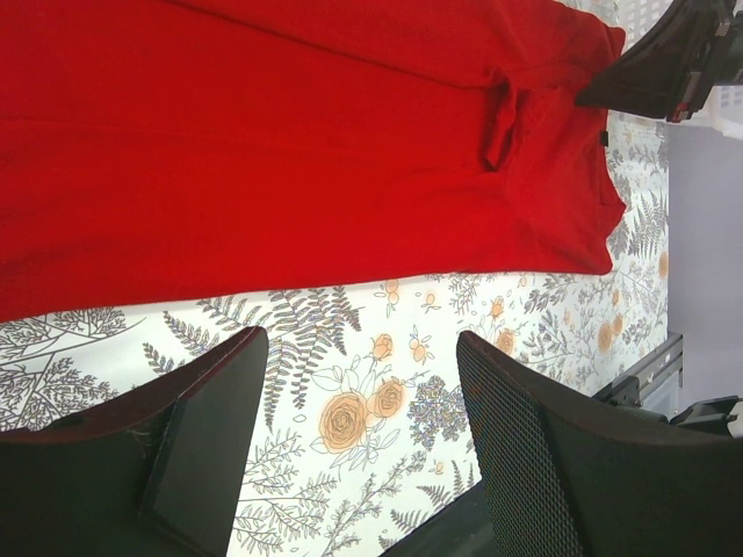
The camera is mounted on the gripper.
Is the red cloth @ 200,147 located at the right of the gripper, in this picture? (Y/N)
N

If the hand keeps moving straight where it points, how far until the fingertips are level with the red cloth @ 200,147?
11.5 cm

